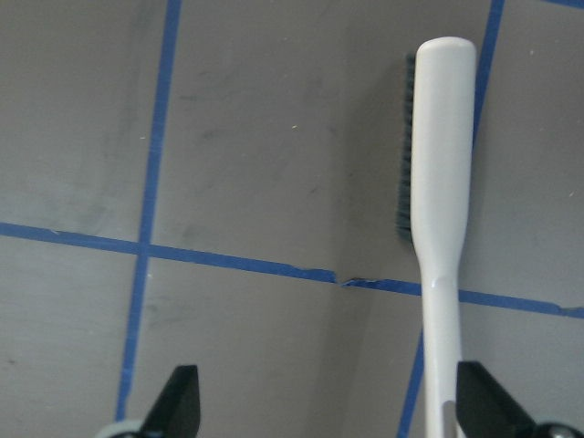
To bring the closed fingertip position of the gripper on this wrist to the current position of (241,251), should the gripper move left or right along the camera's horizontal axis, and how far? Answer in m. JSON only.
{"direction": "left", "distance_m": 0.053}

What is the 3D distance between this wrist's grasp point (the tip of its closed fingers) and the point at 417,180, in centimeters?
16.6

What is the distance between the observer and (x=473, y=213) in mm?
337

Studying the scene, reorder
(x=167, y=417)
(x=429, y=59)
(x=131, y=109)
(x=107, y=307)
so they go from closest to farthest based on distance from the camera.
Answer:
(x=167, y=417) → (x=429, y=59) → (x=131, y=109) → (x=107, y=307)

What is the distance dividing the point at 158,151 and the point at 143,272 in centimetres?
9.6

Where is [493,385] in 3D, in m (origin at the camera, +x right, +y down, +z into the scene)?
(0.059, 0.049, 0.126)

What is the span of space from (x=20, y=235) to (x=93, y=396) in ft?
0.470

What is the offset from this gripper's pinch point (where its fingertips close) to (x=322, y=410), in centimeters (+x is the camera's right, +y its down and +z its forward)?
(1.3, 10.3, 19.9)

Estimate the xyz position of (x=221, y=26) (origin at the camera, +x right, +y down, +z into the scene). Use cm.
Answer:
(-5.2, -14.2, 30.8)

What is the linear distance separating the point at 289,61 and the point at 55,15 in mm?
171

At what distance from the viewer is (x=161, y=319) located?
34.1cm

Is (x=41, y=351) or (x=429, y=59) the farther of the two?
(x=41, y=351)

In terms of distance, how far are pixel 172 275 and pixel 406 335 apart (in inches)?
7.78

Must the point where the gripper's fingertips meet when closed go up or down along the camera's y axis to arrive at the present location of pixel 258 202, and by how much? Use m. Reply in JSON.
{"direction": "up", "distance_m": 0.072}

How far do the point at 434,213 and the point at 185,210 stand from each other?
18.3 centimetres

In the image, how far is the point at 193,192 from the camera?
0.326 m

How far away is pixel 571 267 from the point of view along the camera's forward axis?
34.8 centimetres

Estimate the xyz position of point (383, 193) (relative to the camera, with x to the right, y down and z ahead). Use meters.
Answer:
(0.071, -0.021, 0.332)

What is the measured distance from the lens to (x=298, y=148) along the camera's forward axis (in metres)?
0.324

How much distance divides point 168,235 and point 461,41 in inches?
9.76

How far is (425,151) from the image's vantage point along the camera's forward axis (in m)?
0.279

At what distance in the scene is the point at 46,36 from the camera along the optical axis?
0.305m

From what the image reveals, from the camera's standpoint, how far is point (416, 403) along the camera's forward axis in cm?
36.2

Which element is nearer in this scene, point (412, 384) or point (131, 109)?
point (131, 109)

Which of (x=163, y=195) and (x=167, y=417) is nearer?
(x=167, y=417)

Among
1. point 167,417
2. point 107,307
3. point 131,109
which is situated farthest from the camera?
point 107,307

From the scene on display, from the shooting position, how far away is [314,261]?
0.339 meters
